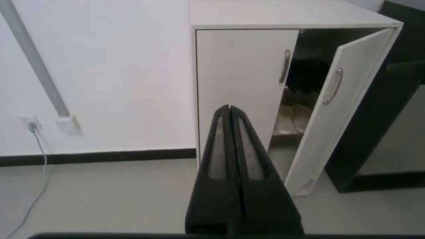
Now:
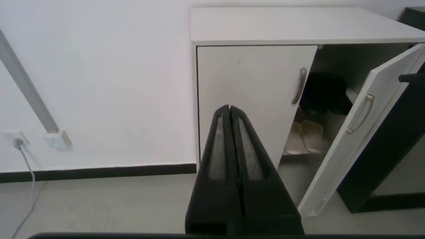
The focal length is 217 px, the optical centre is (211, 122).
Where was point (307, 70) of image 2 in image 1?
[290, 51]
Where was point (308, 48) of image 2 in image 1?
[291, 31]
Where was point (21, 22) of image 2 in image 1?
[40, 14]
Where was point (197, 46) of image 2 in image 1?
[196, 30]
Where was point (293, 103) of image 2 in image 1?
[279, 82]
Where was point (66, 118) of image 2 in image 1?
[76, 103]
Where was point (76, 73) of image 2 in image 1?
[86, 60]
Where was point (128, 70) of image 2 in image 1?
[134, 57]
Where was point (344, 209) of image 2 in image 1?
[333, 189]
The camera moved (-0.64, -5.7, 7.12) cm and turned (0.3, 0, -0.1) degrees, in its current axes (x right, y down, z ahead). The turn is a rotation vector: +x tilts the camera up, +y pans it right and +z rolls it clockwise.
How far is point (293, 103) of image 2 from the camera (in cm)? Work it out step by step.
Same point in image 1: (279, 82)
Lens distortion: small
With the camera's turn undone = (279, 82) rotated by (-0.3, 0, 0.1) degrees = (279, 83)
Disparity in y = 83 - 103 = -20 px
Pixels from centre = 83 - 122 = -39 px
Depth = (focal length * move down - pixels from centre * move ahead) / disparity = (217 * (-5.7) - (-39) * 7.12) / (-20) = (-1236.9 - (-277.68)) / (-20) = -959.22 / (-20) = 48.0 cm
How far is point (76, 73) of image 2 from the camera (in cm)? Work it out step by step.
Same point in image 1: (86, 60)
Lens distortion: small
With the camera's turn undone = (86, 60) rotated by (-0.3, 0, 0.1) degrees = (86, 61)
Disparity in y = 61 - 73 = -12 px
Pixels from centre = 61 - 122 = -61 px
Depth = (focal length * move down - pixels from centre * move ahead) / disparity = (217 * (-5.7) - (-61) * 7.12) / (-12) = (-1236.9 - (-434.32)) / (-12) = -802.58 / (-12) = 66.9 cm
